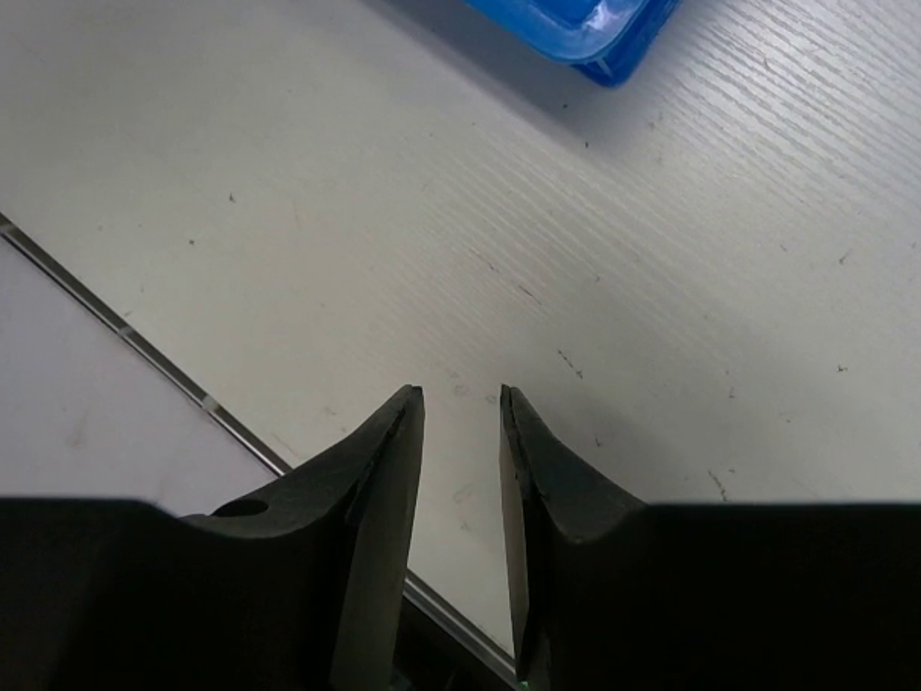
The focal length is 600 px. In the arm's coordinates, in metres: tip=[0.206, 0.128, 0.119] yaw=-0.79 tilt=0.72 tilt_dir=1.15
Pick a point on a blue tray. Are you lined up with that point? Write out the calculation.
Blue tray: at (592, 12)
Where the gripper would land if lowered vertically: (550, 317)
Error right in the image: about 0.026 m
Error up in the image: about 0.093 m
Image right, in the arm's axes = (cos(yaw), sin(yaw)) = (cos(-0.79), sin(-0.79)) = (0.704, -0.710)
Image up, in the arm's axes = (-sin(yaw), cos(yaw)) = (0.710, 0.704)
Move = error right * image right + error up * image up = 0.026 * (0.704, -0.710) + 0.093 * (0.710, 0.704) = (0.084, 0.047) m
Target = tip + move = (0.206, 0.128) + (0.084, 0.047) = (0.290, 0.175) m
Length of the move = sqrt(0.084^2 + 0.047^2) = 0.096 m
Lined up (within 0.02 m)? 0.096 >= 0.02, so no
